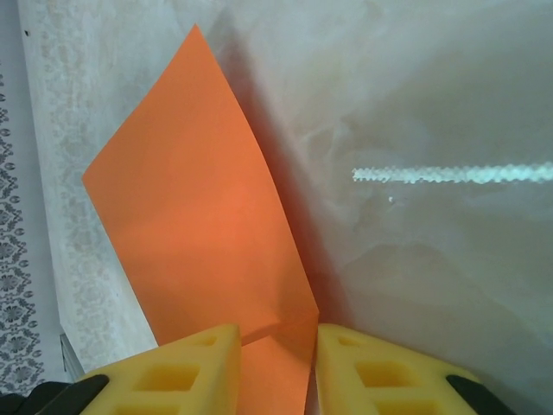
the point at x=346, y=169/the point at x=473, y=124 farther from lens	the point at x=346, y=169
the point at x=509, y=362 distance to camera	6.3cm
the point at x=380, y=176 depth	7.9cm
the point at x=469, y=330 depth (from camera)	6.8cm
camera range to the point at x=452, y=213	6.8cm
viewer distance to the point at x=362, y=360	7.0cm
